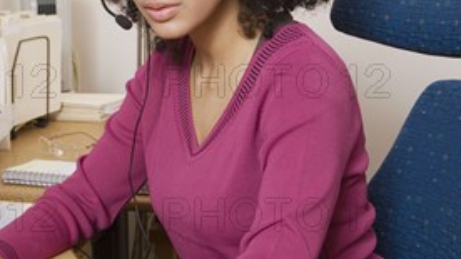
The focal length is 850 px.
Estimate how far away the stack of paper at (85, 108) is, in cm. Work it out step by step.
Endpoints: (60, 104), (119, 106)
Physical size ~ 15.0 cm
Size in pixels = sqrt((119 - 60)**2 + (106 - 104)**2) = 59 px
Distance = focal length * physical size / size in pixels = 850 * 15.0 / 59 = 216.1 cm
